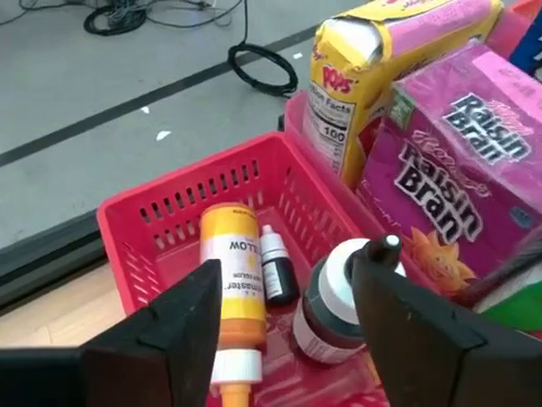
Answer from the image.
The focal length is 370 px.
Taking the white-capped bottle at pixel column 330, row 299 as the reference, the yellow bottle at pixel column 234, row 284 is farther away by 6.1 centimeters.
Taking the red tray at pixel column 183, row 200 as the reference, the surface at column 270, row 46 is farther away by 144.8 centimeters.
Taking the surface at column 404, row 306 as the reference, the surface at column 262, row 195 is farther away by 15.6 centimeters.
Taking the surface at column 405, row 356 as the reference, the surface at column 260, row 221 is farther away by 16.2 centimeters.
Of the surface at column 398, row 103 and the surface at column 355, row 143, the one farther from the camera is the surface at column 355, row 143.
